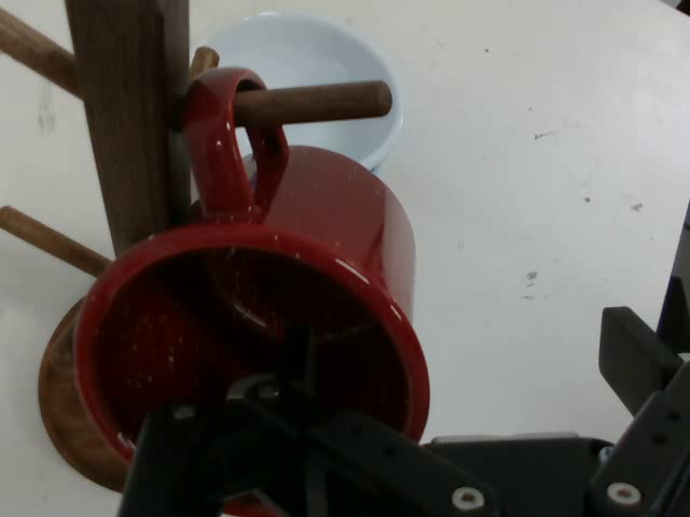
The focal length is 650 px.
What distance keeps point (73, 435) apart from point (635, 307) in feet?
1.352

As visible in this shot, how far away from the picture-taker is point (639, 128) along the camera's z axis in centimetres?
60.5

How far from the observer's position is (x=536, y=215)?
53.2 centimetres

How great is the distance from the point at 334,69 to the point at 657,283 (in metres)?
0.311

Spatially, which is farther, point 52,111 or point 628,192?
point 628,192

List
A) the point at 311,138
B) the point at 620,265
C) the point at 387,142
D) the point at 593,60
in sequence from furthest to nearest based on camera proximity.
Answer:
the point at 593,60 > the point at 620,265 > the point at 311,138 > the point at 387,142

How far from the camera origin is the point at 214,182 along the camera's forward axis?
180 mm

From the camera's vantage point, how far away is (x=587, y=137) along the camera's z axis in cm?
58.5

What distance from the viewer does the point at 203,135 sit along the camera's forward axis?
7.08 inches

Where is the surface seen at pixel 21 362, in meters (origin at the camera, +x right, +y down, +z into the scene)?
(-0.192, 0.062, 0.389)

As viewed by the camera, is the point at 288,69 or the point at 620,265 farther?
the point at 620,265

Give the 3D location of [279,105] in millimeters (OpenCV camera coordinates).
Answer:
(-18, -43, 181)

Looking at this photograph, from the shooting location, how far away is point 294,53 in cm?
44.9

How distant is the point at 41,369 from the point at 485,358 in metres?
0.288

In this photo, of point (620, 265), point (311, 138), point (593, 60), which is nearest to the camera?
point (311, 138)

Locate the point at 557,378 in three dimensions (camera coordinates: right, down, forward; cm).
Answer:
(15.2, 8.7, 47.1)

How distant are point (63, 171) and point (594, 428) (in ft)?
1.341

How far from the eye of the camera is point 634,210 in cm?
56.0

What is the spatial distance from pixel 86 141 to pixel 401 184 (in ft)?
0.768

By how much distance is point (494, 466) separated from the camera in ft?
0.355

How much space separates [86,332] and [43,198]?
29.8cm

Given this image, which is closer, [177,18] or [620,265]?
[177,18]

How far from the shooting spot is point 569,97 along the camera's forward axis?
0.602 m
